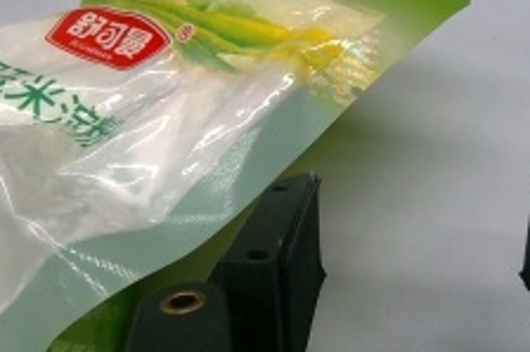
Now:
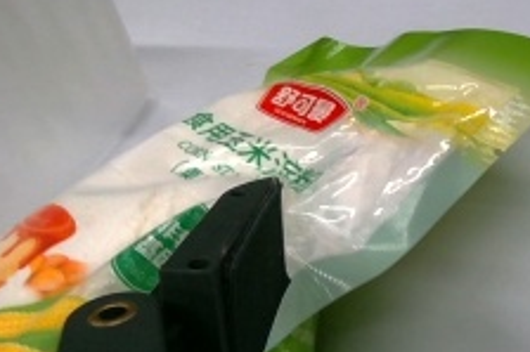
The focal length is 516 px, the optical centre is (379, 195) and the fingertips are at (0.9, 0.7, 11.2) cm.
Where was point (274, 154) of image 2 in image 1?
[60, 98]
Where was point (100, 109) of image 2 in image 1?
out of view
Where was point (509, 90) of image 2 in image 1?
[373, 16]
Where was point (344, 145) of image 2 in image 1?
[159, 86]
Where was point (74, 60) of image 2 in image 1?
out of view
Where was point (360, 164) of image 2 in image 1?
[173, 107]
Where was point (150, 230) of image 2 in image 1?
out of view
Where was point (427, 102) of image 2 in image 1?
[269, 29]
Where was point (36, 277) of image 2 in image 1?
out of view
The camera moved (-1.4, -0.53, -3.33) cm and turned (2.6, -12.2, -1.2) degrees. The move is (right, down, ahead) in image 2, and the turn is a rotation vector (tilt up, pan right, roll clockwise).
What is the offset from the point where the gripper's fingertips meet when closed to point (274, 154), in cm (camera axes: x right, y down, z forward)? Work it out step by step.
In image 1: (60, 98)
Lens distortion: small
With the camera's turn undone = (60, 98) rotated by (-2.6, 12.2, 1.2) degrees = (199, 125)
Shift in x = 199 − 274 = -75 px
Pixels from centre = 199 − 379 = -180 px
Depth = (focal length × move right − pixels from centre × move ahead) ÷ shift = (516 × (-1.4) − (-180) × (-3.33)) ÷ (-75) = (-722.4 − 599.4) ÷ (-75) = -1321.8 ÷ (-75) = 17.6 cm
Right of the camera = (x − centre x) × depth ÷ focal length = (274 − 379) × 17.6 ÷ 516 = -3.6 cm
Down from the camera = (y − centre y) × depth ÷ focal length = (154 − 195) × 17.6 ÷ 516 = -1.4 cm
From the fingertips = (right, down, depth) − fingertips = (-3.6, -1.4, 17.6) − (0.9, 0.7, 11.2) = (-4.5, -2.1, 6.4) cm
Between the fingers? no
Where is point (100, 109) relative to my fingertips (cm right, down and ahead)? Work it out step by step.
In image 1: out of view, so can't triangulate
Depth by eye ≈ 23.0 cm
Right of the camera = (x − centre x) × depth ÷ focal length = (100 − 379) × 23.0 ÷ 516 = -12.4 cm
Down from the camera = (y − centre y) × depth ÷ focal length = (109 − 195) × 23.0 ÷ 516 = -3.8 cm
From the fingertips = (right, down, depth) − fingertips = (-12.4, -3.8, 23.0) − (0.9, 0.7, 11.2) = (-13.3, -4.5, 11.8) cm
Between the fingers? no
